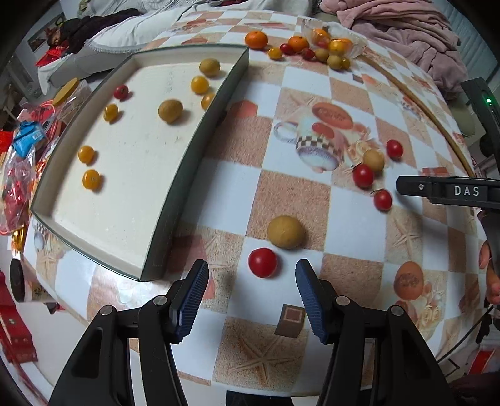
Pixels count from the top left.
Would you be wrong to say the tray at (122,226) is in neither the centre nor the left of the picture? Yes
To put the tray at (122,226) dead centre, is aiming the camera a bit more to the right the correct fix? No
